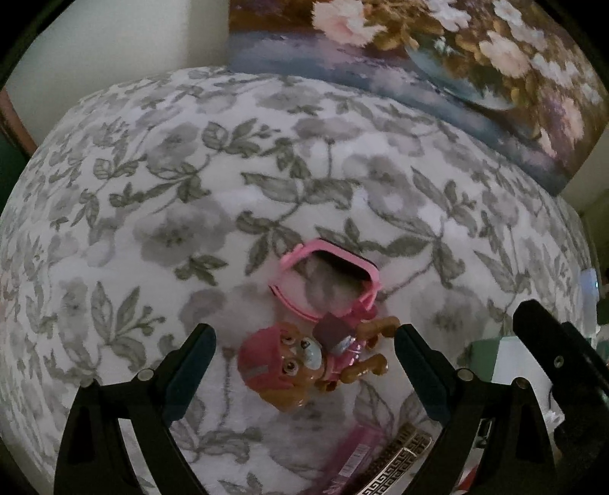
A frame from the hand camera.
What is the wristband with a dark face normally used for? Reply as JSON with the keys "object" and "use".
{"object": "smartwatch", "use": "worn on the wrist to tell the time or track activity"}
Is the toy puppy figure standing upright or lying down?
Lying down
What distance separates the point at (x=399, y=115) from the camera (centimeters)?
about 22.3cm
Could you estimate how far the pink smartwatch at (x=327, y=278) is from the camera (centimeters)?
about 15.3cm
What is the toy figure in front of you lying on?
A floral-patterned cloth
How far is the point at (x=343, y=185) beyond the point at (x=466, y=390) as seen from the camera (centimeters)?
about 12.0cm
